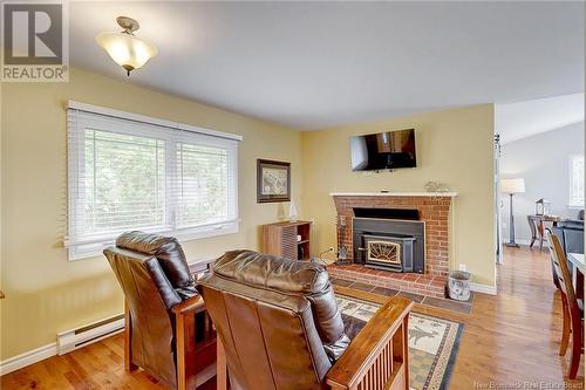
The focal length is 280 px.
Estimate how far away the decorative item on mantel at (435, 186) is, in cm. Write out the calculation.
Edge pixels: (424, 187), (449, 187)
Physical span ~ 32.8 cm
Span in the image = 449 - 424 = 25 px
Depth = focal length * physical span / span in the image = 280 * 32.8 / 25 = 367.4 cm
